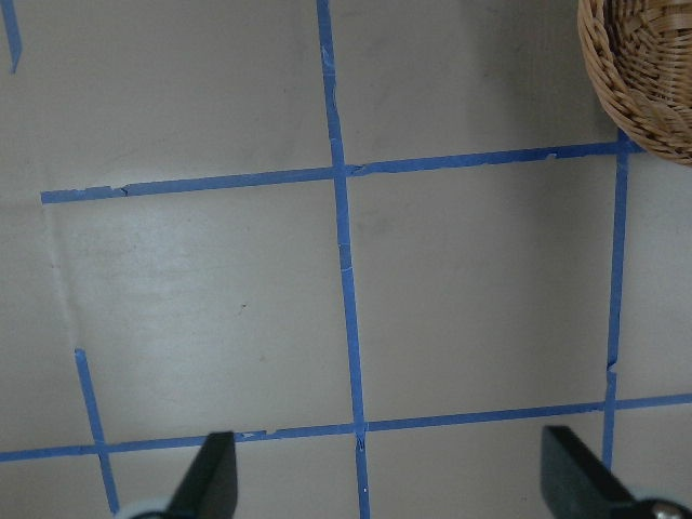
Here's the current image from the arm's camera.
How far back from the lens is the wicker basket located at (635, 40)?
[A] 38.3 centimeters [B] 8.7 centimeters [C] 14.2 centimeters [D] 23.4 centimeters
[A] 38.3 centimeters
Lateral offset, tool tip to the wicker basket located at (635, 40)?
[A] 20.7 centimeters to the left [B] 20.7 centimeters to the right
[B] 20.7 centimeters to the right
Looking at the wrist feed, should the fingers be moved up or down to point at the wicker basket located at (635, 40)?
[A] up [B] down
[A] up
